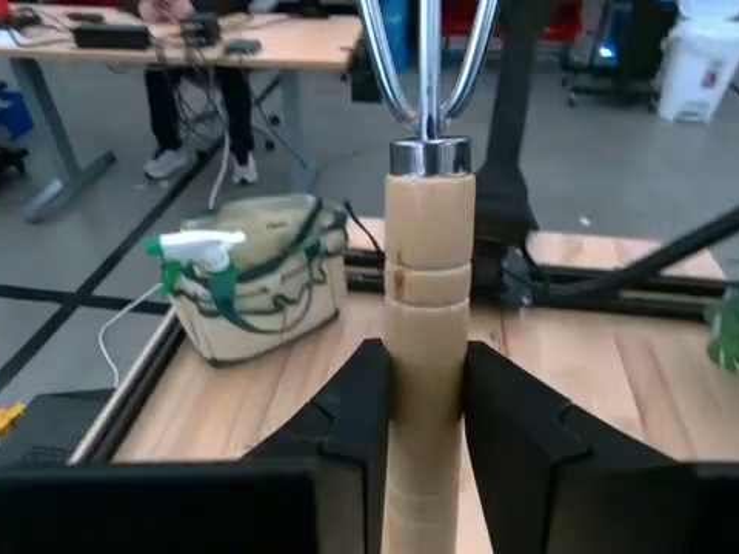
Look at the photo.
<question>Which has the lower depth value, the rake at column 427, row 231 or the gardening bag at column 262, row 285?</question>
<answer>The rake is closest.</answer>
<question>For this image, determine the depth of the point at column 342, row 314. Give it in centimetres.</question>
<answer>Depth: 65.0 centimetres.</answer>
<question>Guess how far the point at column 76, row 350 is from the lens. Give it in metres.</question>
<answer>It's roughly 1.722 metres from the lens.</answer>
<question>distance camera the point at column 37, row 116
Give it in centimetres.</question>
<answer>237.3 centimetres.</answer>
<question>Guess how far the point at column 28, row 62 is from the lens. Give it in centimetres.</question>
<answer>220.3 centimetres.</answer>
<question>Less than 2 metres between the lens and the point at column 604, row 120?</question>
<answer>No</answer>
